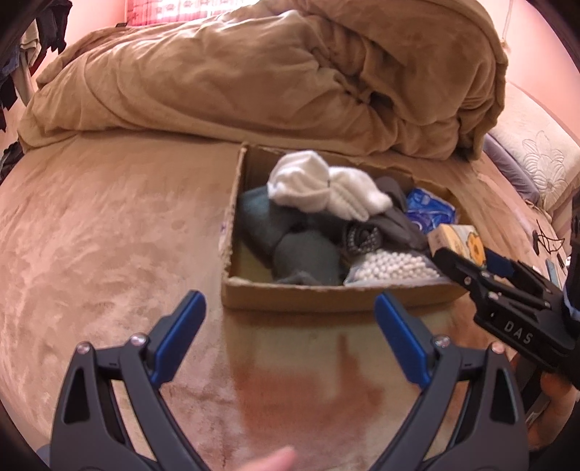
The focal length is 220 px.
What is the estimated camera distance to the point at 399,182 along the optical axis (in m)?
0.21

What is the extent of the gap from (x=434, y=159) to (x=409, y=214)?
1.213 ft

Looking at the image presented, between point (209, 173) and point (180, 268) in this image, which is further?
point (209, 173)

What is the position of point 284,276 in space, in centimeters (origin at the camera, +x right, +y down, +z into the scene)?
(-0.3, 2.9, 15.4)

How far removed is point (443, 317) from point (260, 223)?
0.702ft

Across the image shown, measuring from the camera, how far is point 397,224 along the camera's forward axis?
0.16 metres

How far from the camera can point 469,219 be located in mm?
194

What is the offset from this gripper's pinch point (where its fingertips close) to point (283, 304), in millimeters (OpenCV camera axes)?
(-3, 11, 8)

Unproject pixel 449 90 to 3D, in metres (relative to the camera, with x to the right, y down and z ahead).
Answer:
(0.240, -0.215, 0.212)

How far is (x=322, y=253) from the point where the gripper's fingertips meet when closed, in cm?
4.3

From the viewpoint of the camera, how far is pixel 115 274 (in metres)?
0.15

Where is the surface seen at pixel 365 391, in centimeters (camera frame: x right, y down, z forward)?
(6.2, 12.6, 13.8)

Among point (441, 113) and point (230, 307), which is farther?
point (441, 113)

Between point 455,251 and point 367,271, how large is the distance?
0.08 meters

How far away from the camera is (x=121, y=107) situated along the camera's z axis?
24.6 centimetres

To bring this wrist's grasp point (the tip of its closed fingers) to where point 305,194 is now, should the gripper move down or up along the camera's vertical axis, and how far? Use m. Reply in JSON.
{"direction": "up", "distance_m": 0.060}

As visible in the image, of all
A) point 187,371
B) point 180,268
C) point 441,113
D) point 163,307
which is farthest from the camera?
point 441,113

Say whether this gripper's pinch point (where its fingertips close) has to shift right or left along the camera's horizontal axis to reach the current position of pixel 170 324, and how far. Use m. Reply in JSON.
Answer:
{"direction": "left", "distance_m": 0.049}

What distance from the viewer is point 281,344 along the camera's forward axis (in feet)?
0.50

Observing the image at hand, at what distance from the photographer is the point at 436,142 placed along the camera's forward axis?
0.38 meters

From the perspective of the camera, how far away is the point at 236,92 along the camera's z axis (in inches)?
9.90

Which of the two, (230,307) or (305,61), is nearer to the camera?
(230,307)

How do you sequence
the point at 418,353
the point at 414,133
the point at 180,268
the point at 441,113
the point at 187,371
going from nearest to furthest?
the point at 418,353, the point at 187,371, the point at 180,268, the point at 441,113, the point at 414,133

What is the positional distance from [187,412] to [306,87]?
14.70 inches

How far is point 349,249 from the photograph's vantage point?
0.16 m

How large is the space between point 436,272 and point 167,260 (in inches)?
8.55
